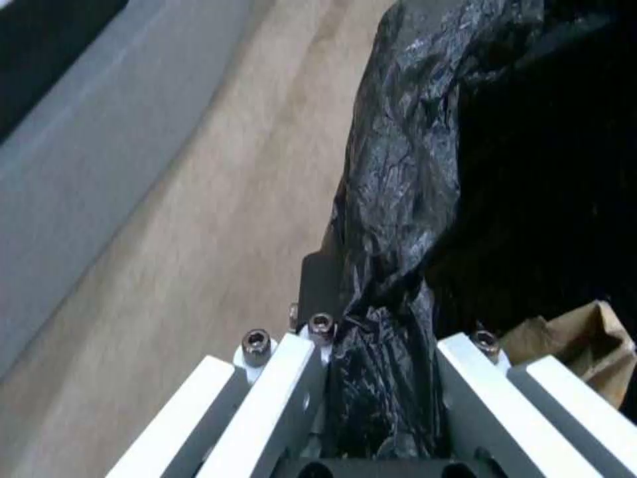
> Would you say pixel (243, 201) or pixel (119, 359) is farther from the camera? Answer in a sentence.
In this photo, of pixel (243, 201) and pixel (119, 359), the more distant one is pixel (243, 201).
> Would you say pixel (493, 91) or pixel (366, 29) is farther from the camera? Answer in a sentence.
In this photo, of pixel (493, 91) and pixel (366, 29), the more distant one is pixel (366, 29).
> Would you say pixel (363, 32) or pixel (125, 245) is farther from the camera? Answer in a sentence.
In this photo, of pixel (363, 32) and pixel (125, 245), the more distant one is pixel (363, 32).
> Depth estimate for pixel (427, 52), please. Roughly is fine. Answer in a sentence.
The distance from the camera to pixel (427, 52) is 116 millimetres.
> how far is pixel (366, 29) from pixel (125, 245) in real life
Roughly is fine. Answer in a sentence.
A straight line from pixel (125, 245) to pixel (366, 29) would be 606 millimetres long.
